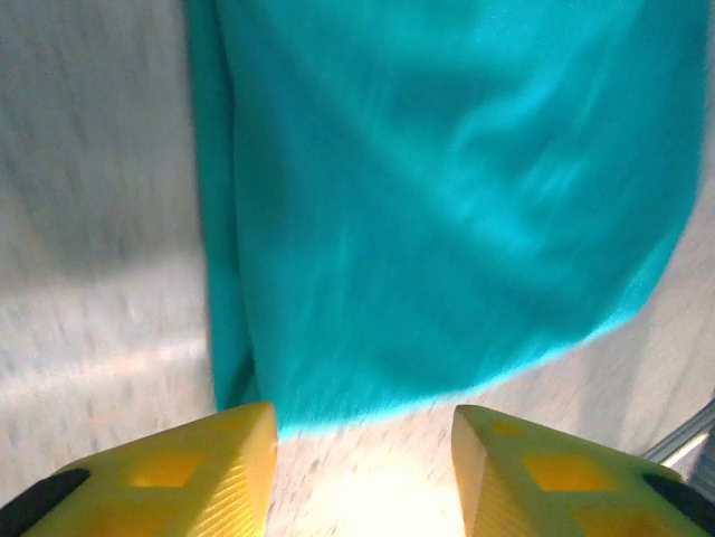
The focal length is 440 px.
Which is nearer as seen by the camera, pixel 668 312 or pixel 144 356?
pixel 144 356

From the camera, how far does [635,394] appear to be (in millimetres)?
362

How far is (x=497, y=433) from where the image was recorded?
7.6 centimetres

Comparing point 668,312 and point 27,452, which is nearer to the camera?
point 27,452

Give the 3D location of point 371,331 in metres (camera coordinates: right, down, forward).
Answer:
(0.005, 0.021, 0.141)

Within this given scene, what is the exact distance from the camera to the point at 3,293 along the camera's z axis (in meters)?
0.099

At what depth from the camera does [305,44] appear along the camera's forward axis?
0.107 meters

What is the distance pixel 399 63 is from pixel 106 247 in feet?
0.306

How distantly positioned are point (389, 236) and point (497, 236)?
0.167 feet

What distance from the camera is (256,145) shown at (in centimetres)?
11.0

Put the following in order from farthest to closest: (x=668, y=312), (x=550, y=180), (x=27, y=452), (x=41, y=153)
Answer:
(x=668, y=312), (x=550, y=180), (x=27, y=452), (x=41, y=153)

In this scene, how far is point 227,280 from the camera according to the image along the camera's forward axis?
0.125 m

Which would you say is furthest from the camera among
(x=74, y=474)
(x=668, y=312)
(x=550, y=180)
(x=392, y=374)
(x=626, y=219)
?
(x=668, y=312)

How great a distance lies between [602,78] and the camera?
0.176m

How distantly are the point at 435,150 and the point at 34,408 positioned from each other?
0.445 ft

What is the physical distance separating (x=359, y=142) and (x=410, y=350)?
7.3cm

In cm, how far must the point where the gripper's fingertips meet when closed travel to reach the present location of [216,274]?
6.0

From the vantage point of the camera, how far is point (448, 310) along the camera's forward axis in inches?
6.41

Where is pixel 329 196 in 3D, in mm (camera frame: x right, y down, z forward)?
(-8, -20, 123)

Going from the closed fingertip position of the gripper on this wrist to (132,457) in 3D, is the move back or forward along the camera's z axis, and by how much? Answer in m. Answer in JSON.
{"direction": "back", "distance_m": 0.025}

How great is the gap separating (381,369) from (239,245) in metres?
0.062

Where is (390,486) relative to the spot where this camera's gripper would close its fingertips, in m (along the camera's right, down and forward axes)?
(0.015, 0.074, 0.123)

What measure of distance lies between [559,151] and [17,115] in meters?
0.175

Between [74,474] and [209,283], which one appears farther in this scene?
[209,283]

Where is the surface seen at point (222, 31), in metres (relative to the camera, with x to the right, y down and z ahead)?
(-0.031, -0.054, 0.100)

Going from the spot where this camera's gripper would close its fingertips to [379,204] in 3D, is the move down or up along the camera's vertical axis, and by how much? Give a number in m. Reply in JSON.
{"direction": "up", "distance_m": 0.054}

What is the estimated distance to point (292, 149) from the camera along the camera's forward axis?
4.44 inches
